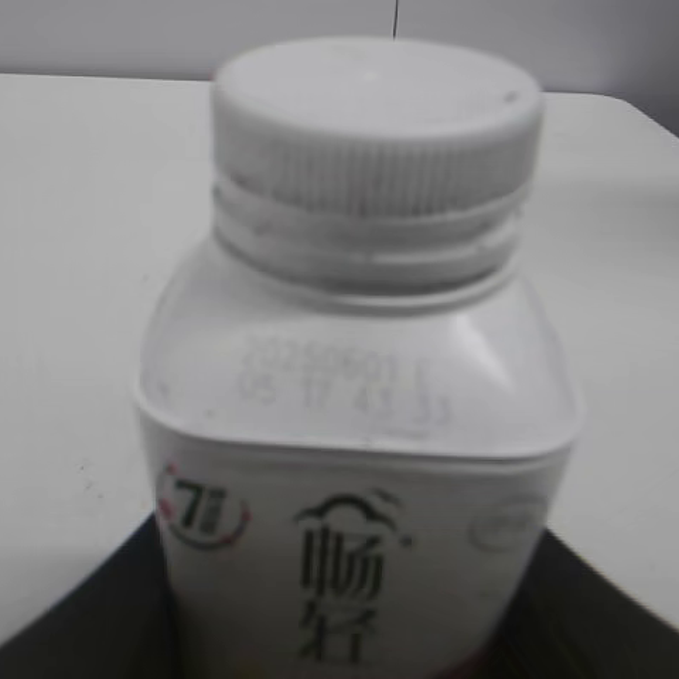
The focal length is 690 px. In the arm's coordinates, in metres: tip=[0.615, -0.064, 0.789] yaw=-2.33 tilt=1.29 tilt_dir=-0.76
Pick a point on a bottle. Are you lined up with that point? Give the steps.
Bottle: at (300, 552)
Going straight down, the gripper lands at: (333, 669)
Offset right in the picture ~ -0.006 m
Offset up in the picture ~ -0.029 m (as if seen from straight overhead; perspective puts the point's pixel above the landing spot)
Picture right, in the arm's axes = (cos(yaw), sin(yaw)) = (cos(-2.33), sin(-2.33)) = (-0.688, -0.725)
Picture up, in the arm's axes = (-sin(yaw), cos(yaw)) = (0.725, -0.688)
Move = offset right * picture right + offset up * picture up = -0.006 * (-0.688, -0.725) + (-0.029) * (0.725, -0.688) = (-0.017, 0.024) m
Target = tip + move = (0.615, -0.064) + (-0.017, 0.024) = (0.598, -0.040) m
Distance to move = sqrt((-0.017)**2 + 0.024**2) = 0.029 m
Lined up (within 0.02 m)? 0.029 >= 0.02, so no
